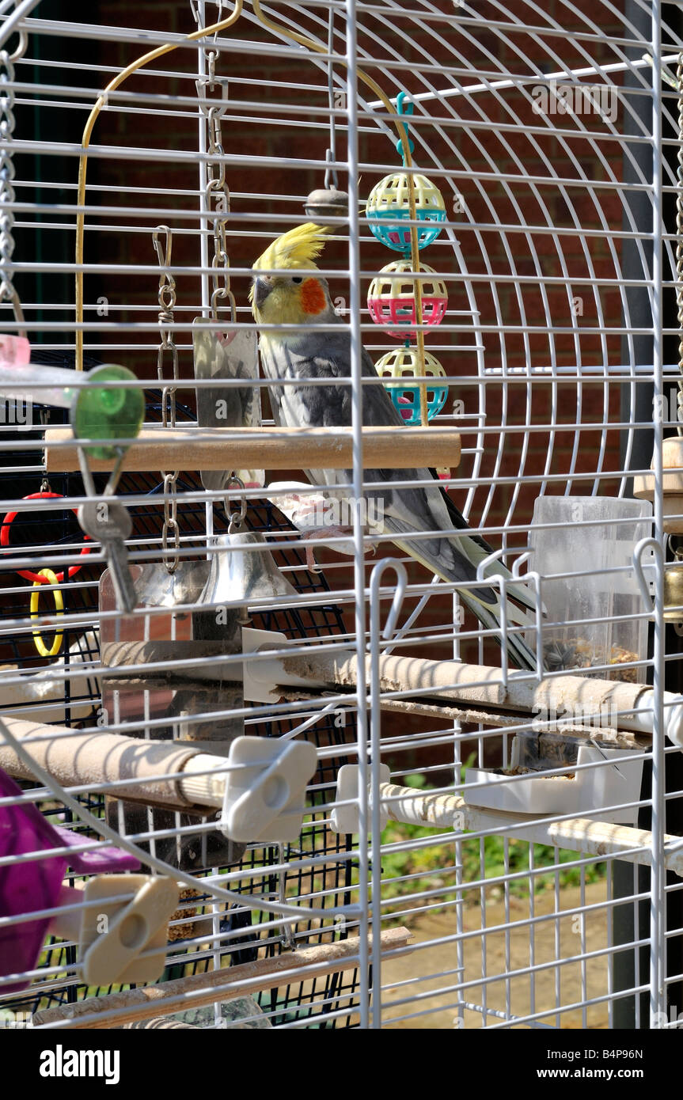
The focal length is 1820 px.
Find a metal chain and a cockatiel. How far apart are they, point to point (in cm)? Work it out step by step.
Metal chain: at (680, 239), depth ≈ 94.6 cm
Cockatiel: at (378, 411), depth ≈ 103.3 cm
Gap across the image ≈ 17.6 cm
Depth gap = 103.3 − 94.6 = 8.7 cm
Distance = √(gap across the image² + depth gap²) = √(17.6² + 8.7²) = 19.6 cm
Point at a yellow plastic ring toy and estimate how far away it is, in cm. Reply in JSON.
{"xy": [36, 614], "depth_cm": 113.2}
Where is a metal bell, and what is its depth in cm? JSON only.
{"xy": [243, 573], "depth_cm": 88.0}
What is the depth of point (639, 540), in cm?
94.9
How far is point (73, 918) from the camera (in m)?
0.751
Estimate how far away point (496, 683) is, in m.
0.877
